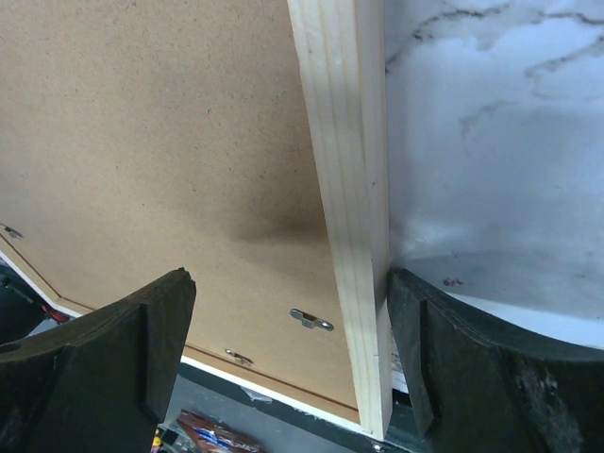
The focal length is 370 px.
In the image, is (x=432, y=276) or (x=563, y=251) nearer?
(x=563, y=251)

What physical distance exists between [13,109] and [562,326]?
264mm

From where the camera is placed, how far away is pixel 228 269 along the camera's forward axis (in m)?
0.202

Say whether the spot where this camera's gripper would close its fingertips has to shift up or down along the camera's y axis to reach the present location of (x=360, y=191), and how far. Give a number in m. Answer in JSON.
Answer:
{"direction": "up", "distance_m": 0.031}

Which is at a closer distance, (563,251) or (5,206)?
(563,251)

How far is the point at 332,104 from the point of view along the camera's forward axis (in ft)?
0.328

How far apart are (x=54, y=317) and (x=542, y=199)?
511 millimetres

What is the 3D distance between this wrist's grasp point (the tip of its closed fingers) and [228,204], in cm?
4.5

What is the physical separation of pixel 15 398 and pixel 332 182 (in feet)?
0.296

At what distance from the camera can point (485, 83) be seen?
90 mm

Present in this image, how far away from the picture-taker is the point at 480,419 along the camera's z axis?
0.071m

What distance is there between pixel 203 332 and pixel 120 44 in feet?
0.655

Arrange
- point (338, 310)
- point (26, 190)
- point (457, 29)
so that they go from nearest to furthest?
point (457, 29)
point (338, 310)
point (26, 190)

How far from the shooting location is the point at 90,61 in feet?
0.474

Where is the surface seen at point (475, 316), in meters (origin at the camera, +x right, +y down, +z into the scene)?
(0.042, 0.022, 0.092)

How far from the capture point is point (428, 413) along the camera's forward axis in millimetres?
101

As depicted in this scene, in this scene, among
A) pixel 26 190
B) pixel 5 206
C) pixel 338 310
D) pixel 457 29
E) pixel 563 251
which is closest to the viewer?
pixel 457 29

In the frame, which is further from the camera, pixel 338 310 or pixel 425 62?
pixel 338 310

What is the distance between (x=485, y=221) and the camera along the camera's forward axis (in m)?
0.116

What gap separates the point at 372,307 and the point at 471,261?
0.041m

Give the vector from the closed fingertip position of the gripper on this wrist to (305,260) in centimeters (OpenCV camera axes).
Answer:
(0.6, -0.5, 1.9)

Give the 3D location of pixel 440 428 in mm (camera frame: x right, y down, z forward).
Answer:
(34, 51, 93)

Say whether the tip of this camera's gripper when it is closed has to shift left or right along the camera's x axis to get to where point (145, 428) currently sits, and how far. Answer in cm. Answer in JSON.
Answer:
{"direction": "left", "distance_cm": 3.8}

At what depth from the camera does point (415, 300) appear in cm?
11.1

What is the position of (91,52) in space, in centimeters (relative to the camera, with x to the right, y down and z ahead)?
(-8.2, -6.8, 14.1)

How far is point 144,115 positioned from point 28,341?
10.3 centimetres

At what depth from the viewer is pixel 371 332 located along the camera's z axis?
0.522 feet
